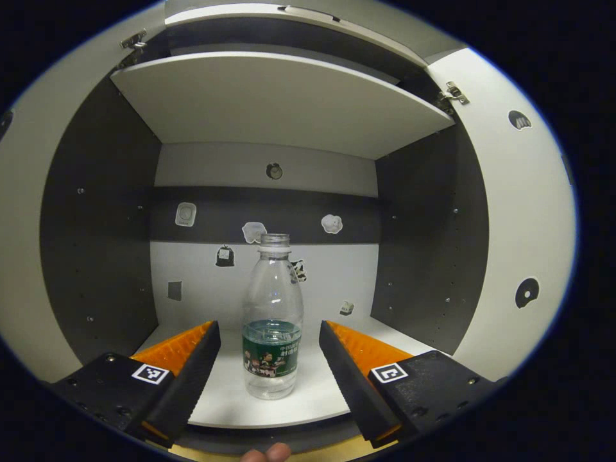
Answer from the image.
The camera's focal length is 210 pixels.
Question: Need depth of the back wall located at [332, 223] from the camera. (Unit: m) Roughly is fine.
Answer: Around 0.41 m

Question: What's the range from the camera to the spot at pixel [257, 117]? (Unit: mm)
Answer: Around 279 mm

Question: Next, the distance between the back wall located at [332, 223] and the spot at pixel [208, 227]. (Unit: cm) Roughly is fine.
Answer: Around 24 cm

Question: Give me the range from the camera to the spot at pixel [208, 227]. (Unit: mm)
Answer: Around 330 mm

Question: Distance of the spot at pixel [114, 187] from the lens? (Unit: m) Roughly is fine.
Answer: Around 0.17 m

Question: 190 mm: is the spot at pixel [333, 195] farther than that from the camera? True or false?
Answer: True

